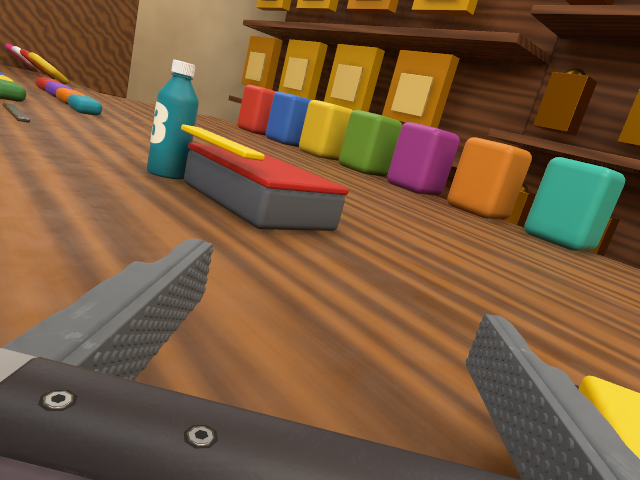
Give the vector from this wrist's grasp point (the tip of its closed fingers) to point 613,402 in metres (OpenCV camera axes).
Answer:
(0.115, 0.042, 0.007)

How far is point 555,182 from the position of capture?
3.165 ft

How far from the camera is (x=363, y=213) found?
768mm

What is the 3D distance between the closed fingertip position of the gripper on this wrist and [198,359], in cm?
10.3

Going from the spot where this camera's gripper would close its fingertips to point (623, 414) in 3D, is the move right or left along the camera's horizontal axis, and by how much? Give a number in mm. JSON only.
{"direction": "right", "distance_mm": 113}

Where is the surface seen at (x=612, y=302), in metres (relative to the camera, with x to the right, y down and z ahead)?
(0.392, 0.084, 0.608)

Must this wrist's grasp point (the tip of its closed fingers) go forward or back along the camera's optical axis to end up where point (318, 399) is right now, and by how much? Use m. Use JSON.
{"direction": "forward", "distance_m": 0.054}

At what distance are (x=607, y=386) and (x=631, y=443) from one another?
46mm

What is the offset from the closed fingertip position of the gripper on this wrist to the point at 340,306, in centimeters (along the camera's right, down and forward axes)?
(0.8, 2.7, 17.9)

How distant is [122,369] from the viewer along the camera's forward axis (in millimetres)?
112

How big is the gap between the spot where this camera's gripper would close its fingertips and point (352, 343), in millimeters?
132

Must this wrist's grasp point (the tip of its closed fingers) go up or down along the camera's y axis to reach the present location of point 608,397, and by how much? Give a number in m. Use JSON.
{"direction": "down", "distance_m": 0.041}

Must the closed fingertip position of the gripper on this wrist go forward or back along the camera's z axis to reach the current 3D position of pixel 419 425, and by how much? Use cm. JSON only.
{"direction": "forward", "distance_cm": 5.4}

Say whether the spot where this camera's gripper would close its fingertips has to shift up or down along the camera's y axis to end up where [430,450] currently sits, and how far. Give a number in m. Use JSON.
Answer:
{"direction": "down", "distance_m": 0.076}

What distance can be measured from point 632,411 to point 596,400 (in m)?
0.013

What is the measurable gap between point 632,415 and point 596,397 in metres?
0.014

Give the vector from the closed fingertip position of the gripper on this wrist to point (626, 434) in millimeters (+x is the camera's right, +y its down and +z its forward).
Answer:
(105, 46, -16)

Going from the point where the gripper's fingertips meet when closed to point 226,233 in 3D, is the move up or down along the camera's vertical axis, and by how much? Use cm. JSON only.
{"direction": "up", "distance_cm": 3.3}

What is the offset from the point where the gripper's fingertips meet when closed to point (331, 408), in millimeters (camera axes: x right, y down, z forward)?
(-3, 60, 49)

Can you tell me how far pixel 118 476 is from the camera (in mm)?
54
